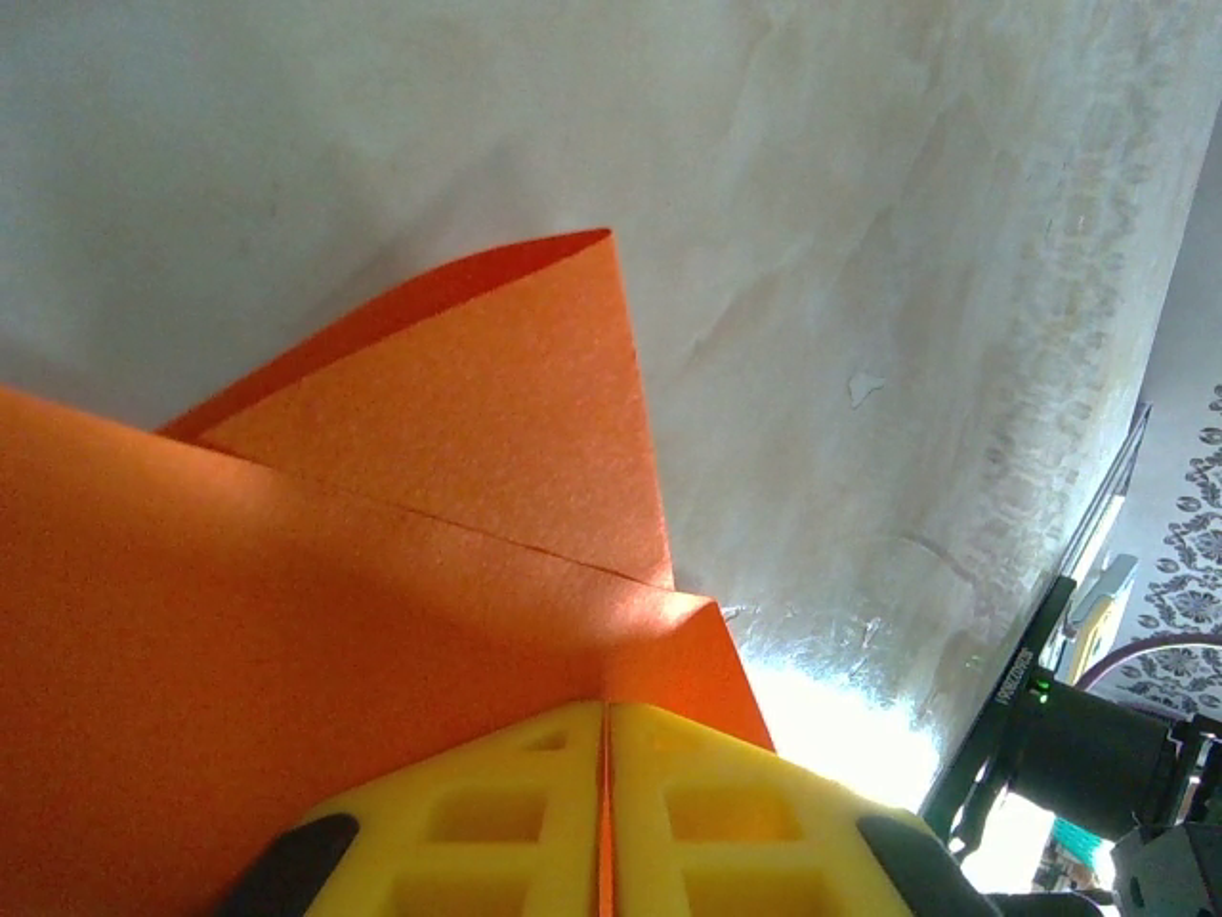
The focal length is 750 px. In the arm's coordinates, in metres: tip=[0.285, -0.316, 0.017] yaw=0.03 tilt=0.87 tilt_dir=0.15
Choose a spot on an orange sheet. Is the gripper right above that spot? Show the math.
Orange sheet: pixel (388, 553)
Going straight down, the gripper lands at: (582, 725)
Gap right in the picture: about -0.026 m
Gap up in the picture: about 0.036 m
Picture right, in the arm's axes = (cos(yaw), sin(yaw)) = (cos(0.03), sin(0.03)) = (1.000, 0.030)
Picture up, in the arm's axes = (-sin(yaw), cos(yaw)) = (-0.030, 1.000)
Move = gap right * picture right + gap up * picture up = -0.026 * (1.000, 0.030) + 0.036 * (-0.030, 1.000) = (-0.027, 0.035) m
New position = tip + move = (0.285, -0.316) + (-0.027, 0.035) = (0.258, -0.281) m
Length of the move = sqrt((-0.027)^2 + 0.035^2) = 0.044 m
Lined up (within 0.02 m)? 0.044 >= 0.02, so no
